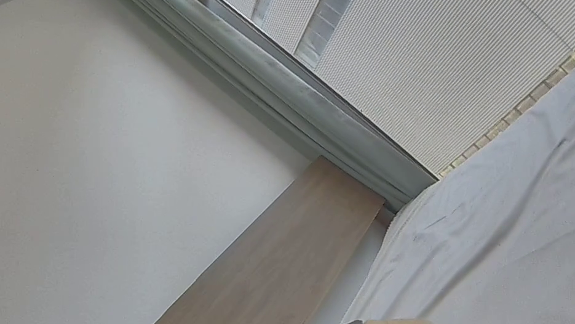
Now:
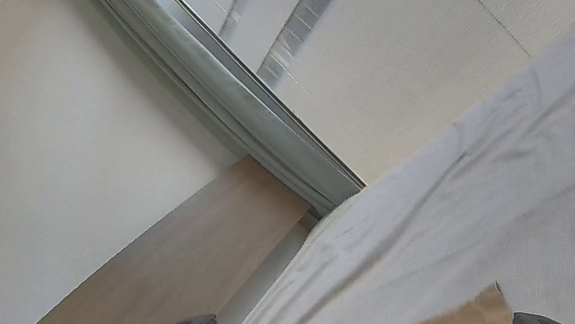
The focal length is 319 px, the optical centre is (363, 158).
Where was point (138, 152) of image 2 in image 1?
[216, 162]
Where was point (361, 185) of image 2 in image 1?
[434, 177]
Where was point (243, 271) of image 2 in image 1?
[334, 266]
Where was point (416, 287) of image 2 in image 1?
[564, 251]
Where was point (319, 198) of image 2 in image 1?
[395, 192]
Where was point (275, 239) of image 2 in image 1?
[358, 234]
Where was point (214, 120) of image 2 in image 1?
[286, 125]
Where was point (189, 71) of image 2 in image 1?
[258, 81]
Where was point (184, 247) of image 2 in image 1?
[278, 249]
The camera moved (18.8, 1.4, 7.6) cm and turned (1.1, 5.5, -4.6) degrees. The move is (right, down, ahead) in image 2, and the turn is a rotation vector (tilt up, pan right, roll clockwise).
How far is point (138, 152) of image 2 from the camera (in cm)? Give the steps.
In image 1: (216, 162)
Lens distortion: too large to triangulate
Depth by eye ≈ 119.3 cm
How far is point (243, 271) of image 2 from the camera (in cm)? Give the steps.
In image 1: (334, 266)
Lens distortion: too large to triangulate
Depth by eye ≈ 111.6 cm
